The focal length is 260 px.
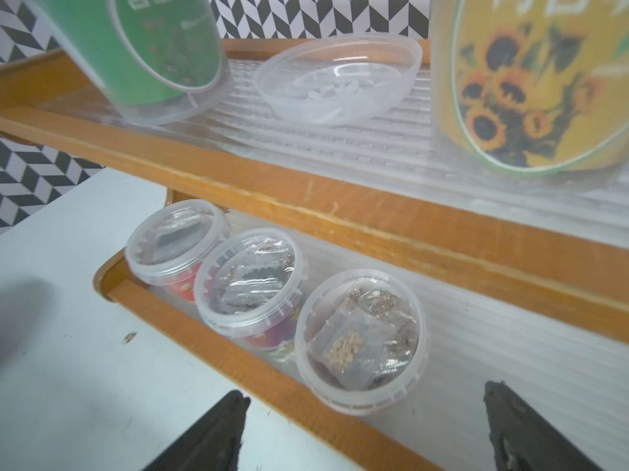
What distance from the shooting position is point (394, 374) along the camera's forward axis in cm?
11.5

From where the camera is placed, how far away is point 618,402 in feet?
0.442

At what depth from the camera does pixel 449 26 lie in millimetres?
61

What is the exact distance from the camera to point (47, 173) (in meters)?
0.472

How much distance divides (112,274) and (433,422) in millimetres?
294

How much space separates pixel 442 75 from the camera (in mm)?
68

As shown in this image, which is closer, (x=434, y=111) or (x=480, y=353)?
(x=434, y=111)

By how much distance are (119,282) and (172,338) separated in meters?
0.093

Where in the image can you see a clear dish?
[337, 77]

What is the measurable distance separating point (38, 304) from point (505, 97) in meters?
0.418

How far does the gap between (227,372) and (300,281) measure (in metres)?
0.087

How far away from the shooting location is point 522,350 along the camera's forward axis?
0.165 meters

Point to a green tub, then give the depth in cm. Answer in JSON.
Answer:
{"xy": [157, 53], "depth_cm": 13.0}

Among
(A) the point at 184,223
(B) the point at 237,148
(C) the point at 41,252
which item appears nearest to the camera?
(B) the point at 237,148

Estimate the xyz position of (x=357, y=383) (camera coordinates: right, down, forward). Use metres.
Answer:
(0.020, 0.063, 0.116)

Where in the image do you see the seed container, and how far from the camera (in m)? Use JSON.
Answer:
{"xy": [361, 342], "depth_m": 0.126}

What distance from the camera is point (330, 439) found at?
150 millimetres

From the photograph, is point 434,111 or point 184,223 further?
point 184,223

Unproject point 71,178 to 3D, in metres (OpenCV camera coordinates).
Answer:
(-0.396, -0.087, 0.491)

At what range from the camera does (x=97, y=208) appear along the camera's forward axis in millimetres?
406

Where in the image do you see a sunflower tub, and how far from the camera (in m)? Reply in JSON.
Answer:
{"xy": [558, 81], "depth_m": 0.050}
